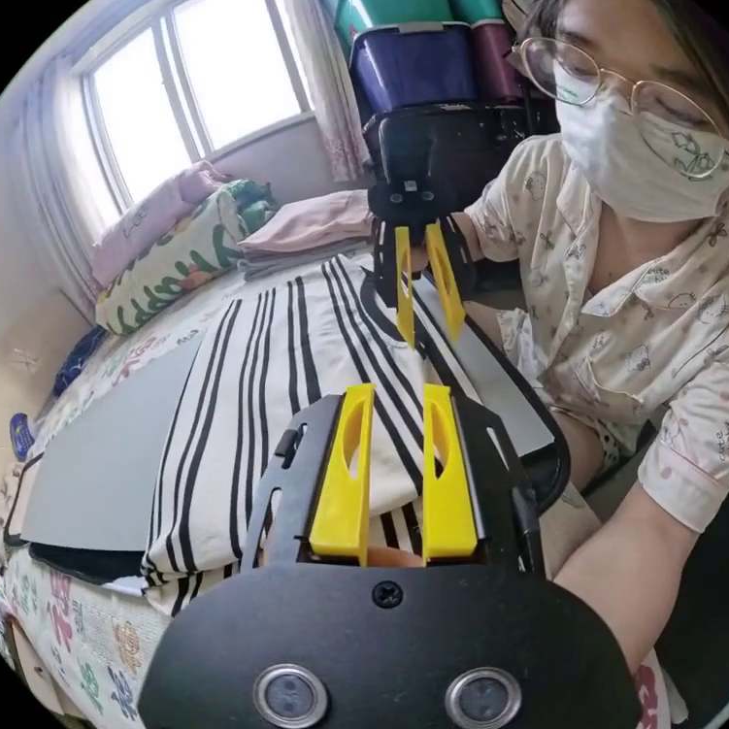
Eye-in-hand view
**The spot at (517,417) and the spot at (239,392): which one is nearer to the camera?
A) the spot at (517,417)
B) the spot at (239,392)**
A

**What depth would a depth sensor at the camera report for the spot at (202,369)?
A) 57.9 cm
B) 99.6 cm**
A

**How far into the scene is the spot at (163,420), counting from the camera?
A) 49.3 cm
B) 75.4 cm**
A

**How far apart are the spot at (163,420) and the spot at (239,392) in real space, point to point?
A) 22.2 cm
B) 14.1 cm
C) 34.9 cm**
A

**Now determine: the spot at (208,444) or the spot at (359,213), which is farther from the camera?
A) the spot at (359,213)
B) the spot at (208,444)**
A

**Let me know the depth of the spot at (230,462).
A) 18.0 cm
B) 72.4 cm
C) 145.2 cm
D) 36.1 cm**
D

